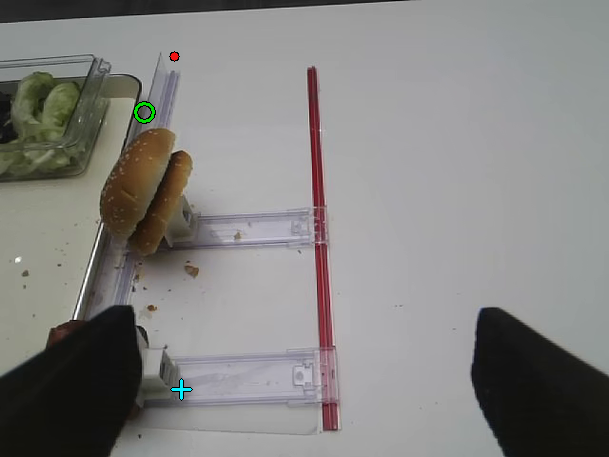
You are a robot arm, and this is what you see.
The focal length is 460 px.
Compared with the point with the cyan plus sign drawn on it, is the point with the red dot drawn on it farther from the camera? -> Yes.
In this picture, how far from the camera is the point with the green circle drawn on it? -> About 48.2 cm.
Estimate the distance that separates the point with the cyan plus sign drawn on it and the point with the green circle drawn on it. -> About 29.0 cm.
